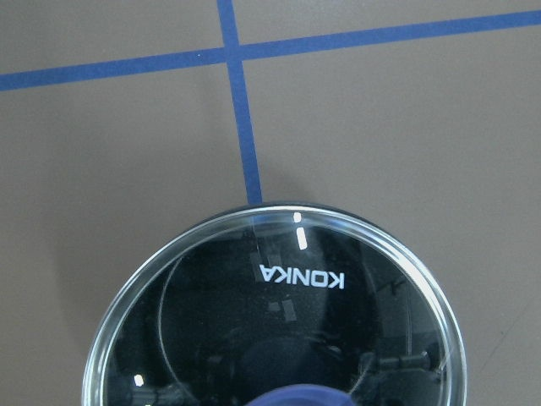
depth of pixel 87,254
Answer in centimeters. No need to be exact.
Roughly 26 centimeters from the viewpoint.
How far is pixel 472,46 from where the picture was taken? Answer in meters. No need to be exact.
Roughly 0.27 meters.
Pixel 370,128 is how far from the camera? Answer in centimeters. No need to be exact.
Around 27 centimeters.
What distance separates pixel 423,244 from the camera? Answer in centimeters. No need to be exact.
28 centimeters from the camera.
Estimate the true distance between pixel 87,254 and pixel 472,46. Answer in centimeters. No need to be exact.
That's roughly 30 centimeters.
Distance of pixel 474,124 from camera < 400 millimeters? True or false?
True.
